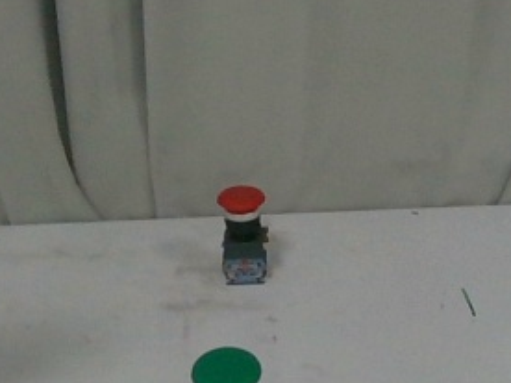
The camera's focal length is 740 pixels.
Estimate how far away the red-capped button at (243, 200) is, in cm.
59.5
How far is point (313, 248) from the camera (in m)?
0.656
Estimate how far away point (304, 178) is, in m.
0.684
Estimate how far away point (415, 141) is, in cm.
66.3
